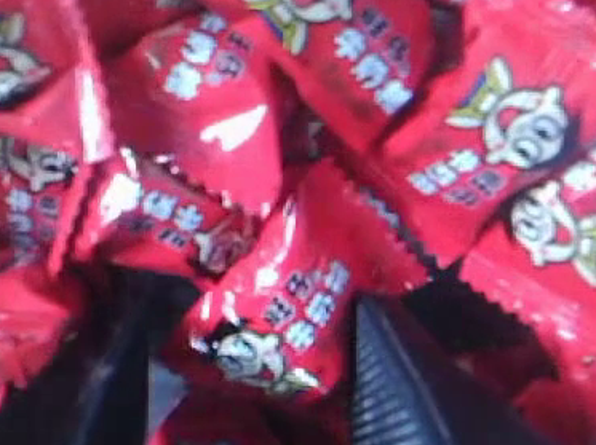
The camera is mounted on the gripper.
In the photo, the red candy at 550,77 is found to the right of the gripper.
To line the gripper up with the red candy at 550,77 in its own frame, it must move 4.5 centimeters up.
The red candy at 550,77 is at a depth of 10.1 centimeters.
